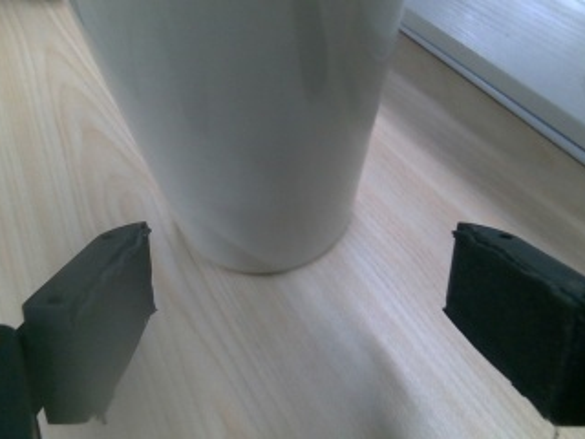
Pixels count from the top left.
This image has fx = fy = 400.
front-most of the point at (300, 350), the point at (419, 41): point at (300, 350)
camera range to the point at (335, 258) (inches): 6.4
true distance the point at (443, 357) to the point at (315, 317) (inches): 1.8
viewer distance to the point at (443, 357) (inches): 5.6
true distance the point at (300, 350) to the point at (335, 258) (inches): 1.5
